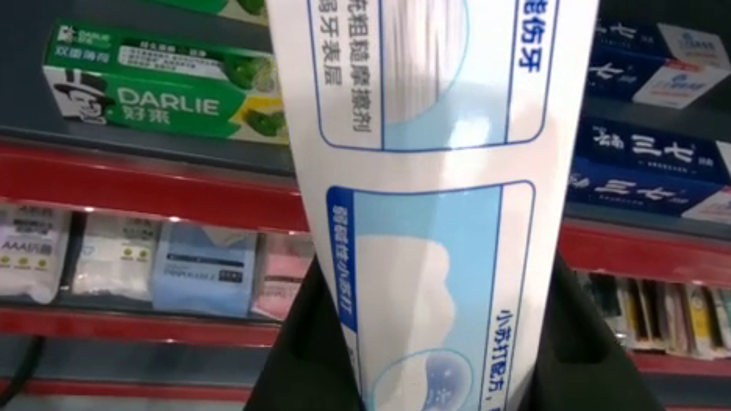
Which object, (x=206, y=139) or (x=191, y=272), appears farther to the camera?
(x=191, y=272)

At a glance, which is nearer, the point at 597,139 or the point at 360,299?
the point at 360,299

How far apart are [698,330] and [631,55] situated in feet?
1.95

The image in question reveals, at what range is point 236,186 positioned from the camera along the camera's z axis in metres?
0.32

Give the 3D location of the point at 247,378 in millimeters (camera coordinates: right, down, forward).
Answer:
(-240, 355, 1037)

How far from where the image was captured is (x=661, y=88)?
416mm

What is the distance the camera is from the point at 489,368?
0.07 metres

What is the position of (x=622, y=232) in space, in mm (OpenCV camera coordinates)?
(185, 19, 358)

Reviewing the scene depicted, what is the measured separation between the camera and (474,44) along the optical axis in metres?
0.06

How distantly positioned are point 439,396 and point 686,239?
377 mm

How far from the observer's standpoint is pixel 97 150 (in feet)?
0.98

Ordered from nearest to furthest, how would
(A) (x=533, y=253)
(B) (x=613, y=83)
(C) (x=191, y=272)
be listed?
(A) (x=533, y=253) → (B) (x=613, y=83) → (C) (x=191, y=272)

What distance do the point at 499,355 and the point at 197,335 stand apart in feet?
2.22

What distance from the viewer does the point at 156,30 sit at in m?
0.34

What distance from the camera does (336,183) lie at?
0.06 meters

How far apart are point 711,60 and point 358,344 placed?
447mm

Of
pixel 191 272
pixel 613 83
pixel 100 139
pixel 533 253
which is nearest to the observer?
pixel 533 253

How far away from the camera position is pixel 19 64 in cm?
31.4

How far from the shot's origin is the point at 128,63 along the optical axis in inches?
10.92

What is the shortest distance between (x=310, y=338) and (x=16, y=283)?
2.194 feet

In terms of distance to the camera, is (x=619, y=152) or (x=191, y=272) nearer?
(x=619, y=152)

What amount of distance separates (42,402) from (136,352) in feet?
0.72

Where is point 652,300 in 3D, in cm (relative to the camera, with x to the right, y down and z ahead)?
(44.8, 14.9, 77.0)
